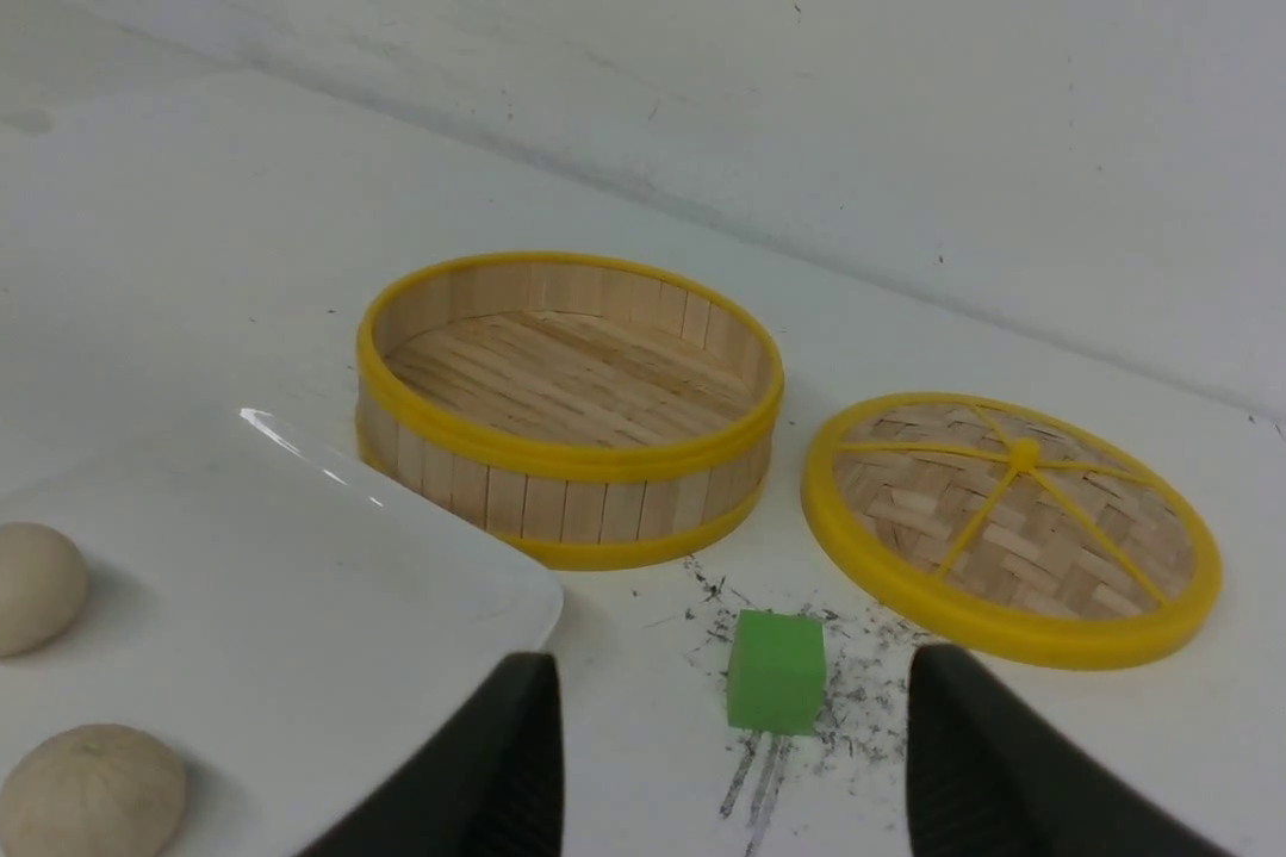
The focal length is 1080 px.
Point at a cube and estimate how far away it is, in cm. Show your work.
Pixel: (776, 675)
Endpoints: (770, 731), (784, 615)
Span in the image = √((784 - 770)² + (731 - 615)²) = 117 px
Physical span ≈ 4.7 cm
Depth = focal length · physical span / span in the image = 1080 · 4.7 / 117 = 43.4 cm
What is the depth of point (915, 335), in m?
0.79
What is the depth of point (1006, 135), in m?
0.76
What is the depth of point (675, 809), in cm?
40.6
